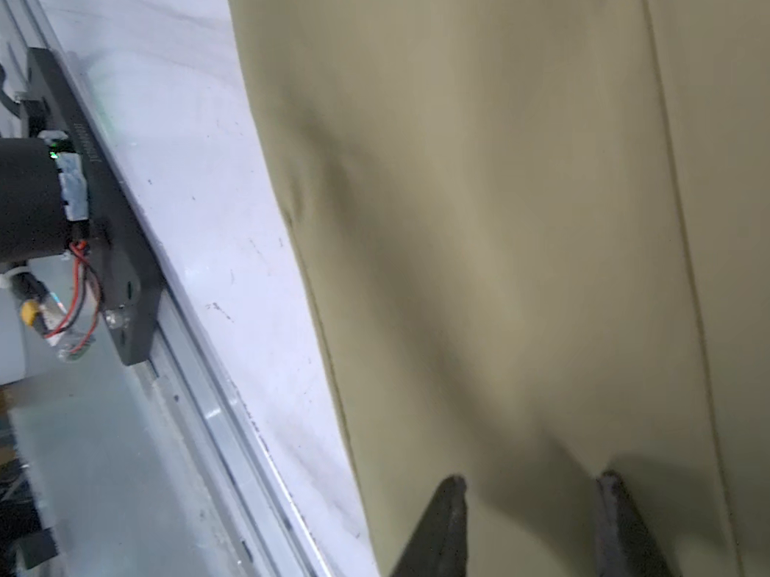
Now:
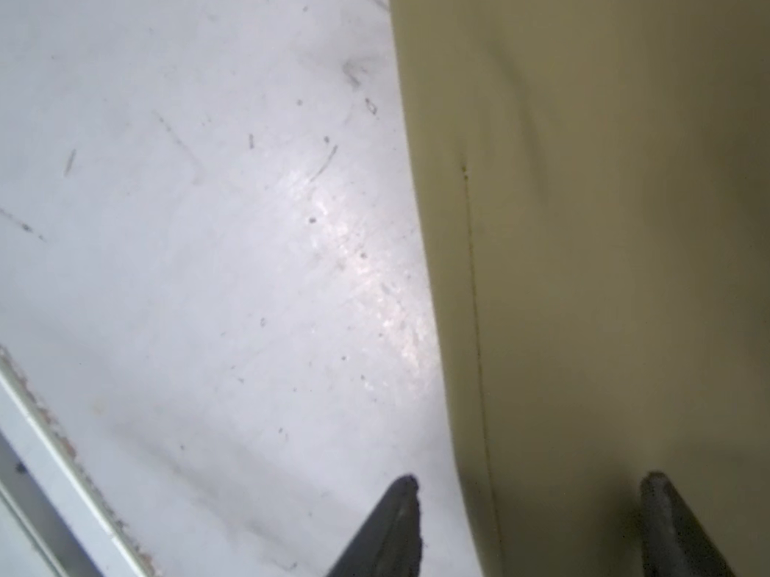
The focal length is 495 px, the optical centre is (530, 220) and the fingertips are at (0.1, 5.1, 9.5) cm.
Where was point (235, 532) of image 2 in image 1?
[330, 508]
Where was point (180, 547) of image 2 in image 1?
[313, 514]
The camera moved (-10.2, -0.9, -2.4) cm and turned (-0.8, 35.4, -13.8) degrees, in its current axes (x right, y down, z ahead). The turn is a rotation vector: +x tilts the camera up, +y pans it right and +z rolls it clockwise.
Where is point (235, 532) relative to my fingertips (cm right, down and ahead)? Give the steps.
Same point in image 1: (330, 508)
Lens distortion: small
Corrected for the turn = (330, 508) rotated by (0.8, -35.4, 13.8) degrees = (-392, 573)
Disparity in x = -392 - 235 = -627 px
Pixels from centre = -392 - 530 = -922 px
Depth = (focal length × move right - pixels from centre × move ahead) / disparity = (495 × (-10.2) - (-922) × (-2.4)) / (-627) = (-5049 - 2212.8) / (-627) = -7261.8 / (-627) = 11.6 cm
Right of the camera ≈ -6.9 cm
Down from the camera ≈ 6.9 cm
Offset = (right, down, depth) - fingertips = (-6.9, 6.9, 11.6) - (0.1, 5.1, 9.5) = (-7.0, 1.8, 2.1) cm
Between the fingers? no
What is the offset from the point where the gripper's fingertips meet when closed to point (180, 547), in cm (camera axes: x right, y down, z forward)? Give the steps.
Same point in image 1: (313, 514)
Lens distortion: small
Corrected for the turn = (313, 514) rotated by (0.8, -35.4, 13.8) degrees = (-455, 591)
Disparity in x = -455 - 180 = -635 px
Pixels from centre = -455 - 530 = -985 px
Depth = (focal length × move right - pixels from centre × move ahead) / disparity = (495 × (-10.2) - (-985) × (-2.4)) / (-635) = (-5049 - 2364) / (-635) = -7413 / (-635) = 11.7 cm
Right of the camera ≈ -8.3 cm
Down from the camera ≈ 7.2 cm
Offset = (right, down, depth) - fingertips = (-8.3, 7.2, 11.7) - (0.1, 5.1, 9.5) = (-8.4, 2.1, 2.2) cm
Between the fingers? no
